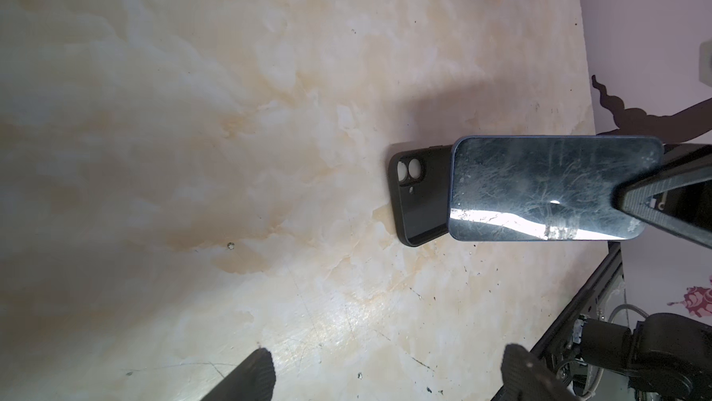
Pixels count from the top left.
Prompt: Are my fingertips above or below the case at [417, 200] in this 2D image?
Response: Below.

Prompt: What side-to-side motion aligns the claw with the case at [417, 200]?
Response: Right 2.9 centimeters.

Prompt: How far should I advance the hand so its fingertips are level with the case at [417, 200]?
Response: 14.8 centimeters.

